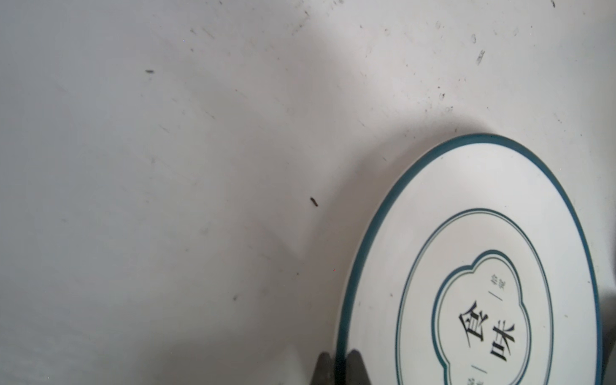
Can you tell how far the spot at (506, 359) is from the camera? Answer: 5.3 in
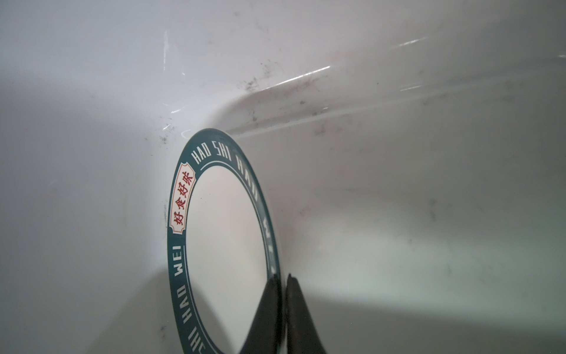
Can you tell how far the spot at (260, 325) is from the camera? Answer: 2.6 in
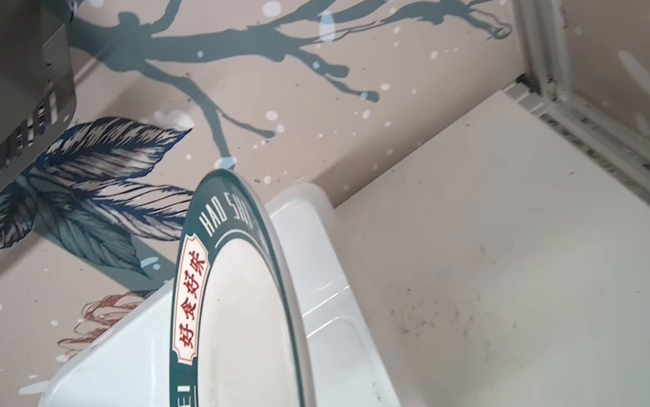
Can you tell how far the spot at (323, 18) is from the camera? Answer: 18.5 in
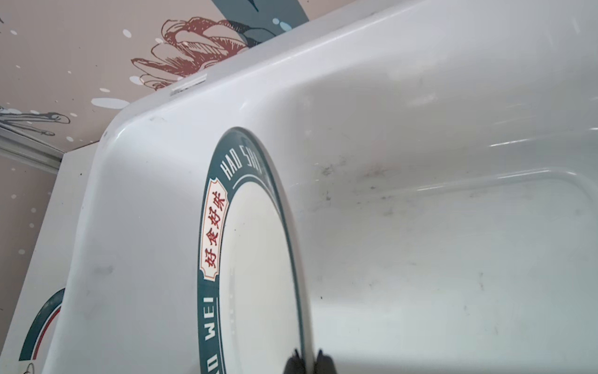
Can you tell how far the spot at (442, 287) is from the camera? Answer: 9.5 in
